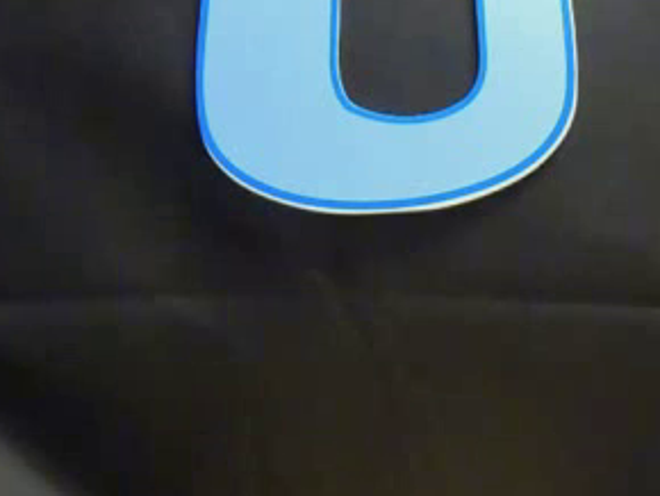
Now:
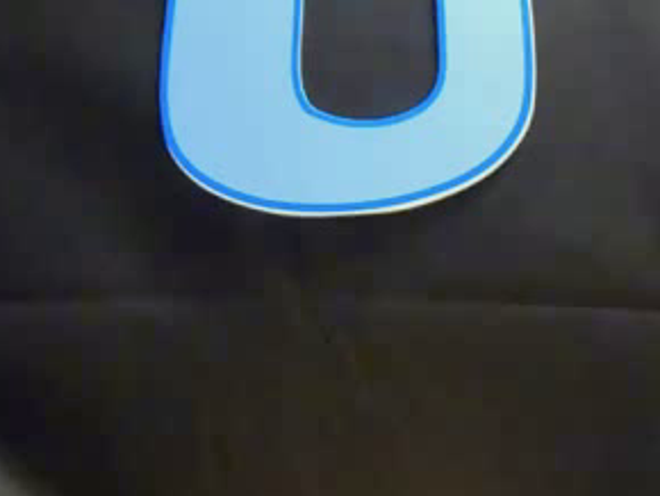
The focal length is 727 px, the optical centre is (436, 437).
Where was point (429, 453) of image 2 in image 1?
[471, 454]
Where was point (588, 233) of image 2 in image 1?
[631, 231]
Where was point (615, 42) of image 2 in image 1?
[655, 38]
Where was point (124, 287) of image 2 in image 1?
[161, 286]
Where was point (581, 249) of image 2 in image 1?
[625, 247]
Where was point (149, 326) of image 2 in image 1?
[187, 325]
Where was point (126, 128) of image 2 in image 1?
[162, 125]
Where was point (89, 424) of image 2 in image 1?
[126, 424]
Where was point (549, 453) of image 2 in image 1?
[593, 454]
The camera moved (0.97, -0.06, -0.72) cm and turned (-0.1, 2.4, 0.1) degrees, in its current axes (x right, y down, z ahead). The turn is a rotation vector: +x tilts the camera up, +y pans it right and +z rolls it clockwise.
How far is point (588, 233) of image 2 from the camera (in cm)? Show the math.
Match in image 1: (631, 231)
Lens distortion: too large to triangulate
Estimated depth ~ 52.2 cm
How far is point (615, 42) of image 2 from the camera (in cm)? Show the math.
Match in image 1: (655, 38)
Lens distortion: too large to triangulate
Estimated depth ~ 48.6 cm
